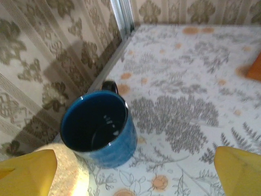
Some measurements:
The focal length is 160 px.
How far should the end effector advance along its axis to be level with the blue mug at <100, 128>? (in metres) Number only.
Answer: 0.154
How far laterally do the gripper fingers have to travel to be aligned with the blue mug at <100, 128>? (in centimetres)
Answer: 5.7 to the left
